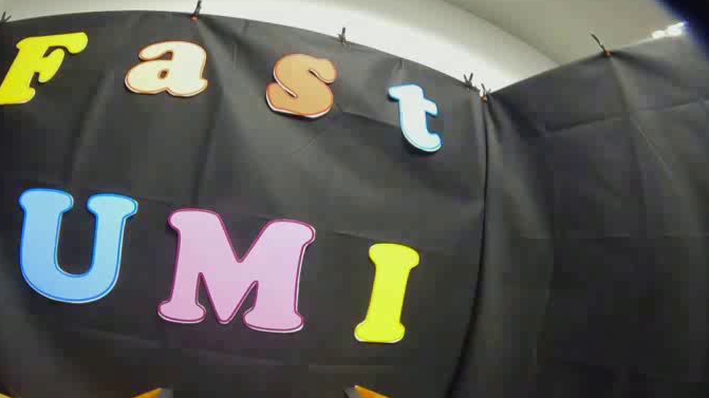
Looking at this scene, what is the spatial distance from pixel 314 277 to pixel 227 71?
28.19 inches

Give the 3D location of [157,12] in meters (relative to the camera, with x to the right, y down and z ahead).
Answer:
(-0.589, -0.787, 0.891)

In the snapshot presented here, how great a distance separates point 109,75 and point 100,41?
193 millimetres

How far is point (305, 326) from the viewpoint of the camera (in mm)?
798

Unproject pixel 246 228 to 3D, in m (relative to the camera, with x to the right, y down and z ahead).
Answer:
(-0.261, 0.080, 0.810)

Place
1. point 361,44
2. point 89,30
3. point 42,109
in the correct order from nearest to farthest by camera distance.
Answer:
point 42,109 → point 89,30 → point 361,44

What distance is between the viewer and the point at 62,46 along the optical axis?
727mm

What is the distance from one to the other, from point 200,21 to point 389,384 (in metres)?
1.421

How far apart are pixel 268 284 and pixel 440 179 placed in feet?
2.138

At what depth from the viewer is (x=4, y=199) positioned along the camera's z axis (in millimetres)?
557

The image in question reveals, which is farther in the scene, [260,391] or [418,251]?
[418,251]

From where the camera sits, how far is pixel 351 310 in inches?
33.76

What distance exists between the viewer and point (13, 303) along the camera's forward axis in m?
0.500

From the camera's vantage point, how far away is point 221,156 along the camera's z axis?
2.744 feet

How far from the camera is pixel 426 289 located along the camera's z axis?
0.965 m

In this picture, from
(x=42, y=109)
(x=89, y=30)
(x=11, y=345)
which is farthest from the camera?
(x=89, y=30)

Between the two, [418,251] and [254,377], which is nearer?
[254,377]

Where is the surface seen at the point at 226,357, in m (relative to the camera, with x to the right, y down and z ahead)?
(-0.290, 0.432, 0.699)

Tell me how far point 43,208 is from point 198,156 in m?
0.441

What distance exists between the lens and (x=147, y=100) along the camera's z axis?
799 millimetres

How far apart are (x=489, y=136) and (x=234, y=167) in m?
0.941

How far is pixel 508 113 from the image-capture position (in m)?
1.237

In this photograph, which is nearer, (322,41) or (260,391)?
(260,391)
